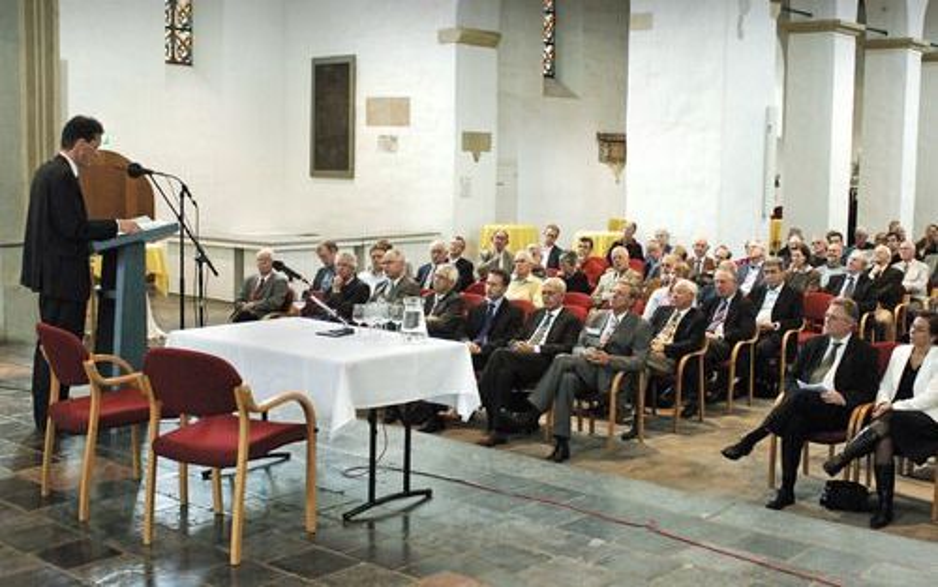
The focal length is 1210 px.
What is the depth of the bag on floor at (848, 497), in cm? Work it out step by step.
Endpoints: (820, 495), (870, 497)
Physical size ~ 25.3 cm
Size in the image = sqrt((870 - 820)**2 + (497 - 495)**2) = 50 px
Distance = focal length * physical size / size in the image = 1210 * 25.3 / 50 = 612.3 cm
